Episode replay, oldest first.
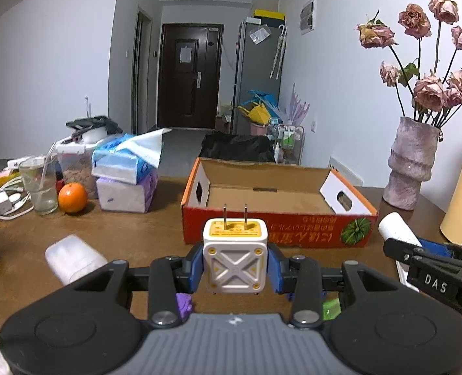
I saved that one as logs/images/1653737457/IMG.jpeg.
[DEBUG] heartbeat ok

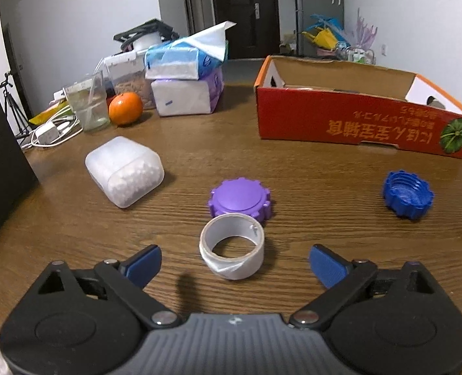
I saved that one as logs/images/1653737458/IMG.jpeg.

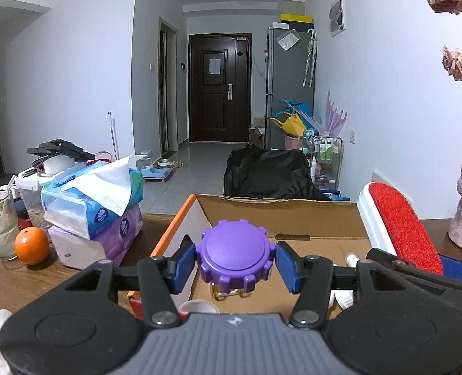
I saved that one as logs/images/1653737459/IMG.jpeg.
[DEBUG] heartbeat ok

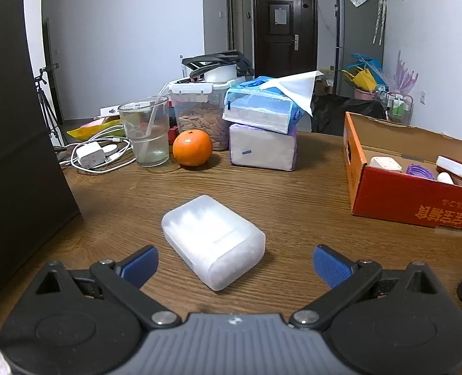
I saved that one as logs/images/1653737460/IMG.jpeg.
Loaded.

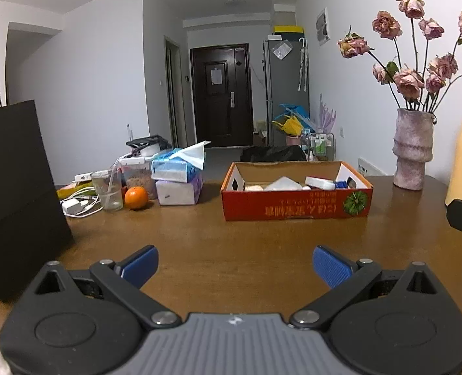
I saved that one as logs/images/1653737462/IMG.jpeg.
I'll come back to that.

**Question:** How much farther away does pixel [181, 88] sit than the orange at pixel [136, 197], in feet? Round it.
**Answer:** 11

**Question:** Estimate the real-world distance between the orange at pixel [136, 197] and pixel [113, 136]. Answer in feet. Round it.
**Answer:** 9

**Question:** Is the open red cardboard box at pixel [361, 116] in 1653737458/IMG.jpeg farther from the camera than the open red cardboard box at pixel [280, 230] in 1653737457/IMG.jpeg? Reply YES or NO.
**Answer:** NO.

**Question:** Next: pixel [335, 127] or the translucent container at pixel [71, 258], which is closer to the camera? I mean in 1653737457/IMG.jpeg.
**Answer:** translucent container at pixel [71, 258]

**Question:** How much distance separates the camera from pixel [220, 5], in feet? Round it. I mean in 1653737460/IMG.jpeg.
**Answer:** 8

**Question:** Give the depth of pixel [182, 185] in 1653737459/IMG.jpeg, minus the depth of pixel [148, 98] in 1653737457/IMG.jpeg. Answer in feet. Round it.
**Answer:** -4

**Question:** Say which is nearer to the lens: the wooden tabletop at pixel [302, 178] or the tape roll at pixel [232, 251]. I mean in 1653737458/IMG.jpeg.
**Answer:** tape roll

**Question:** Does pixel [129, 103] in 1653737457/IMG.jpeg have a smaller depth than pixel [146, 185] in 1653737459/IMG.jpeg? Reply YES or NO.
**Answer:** NO.

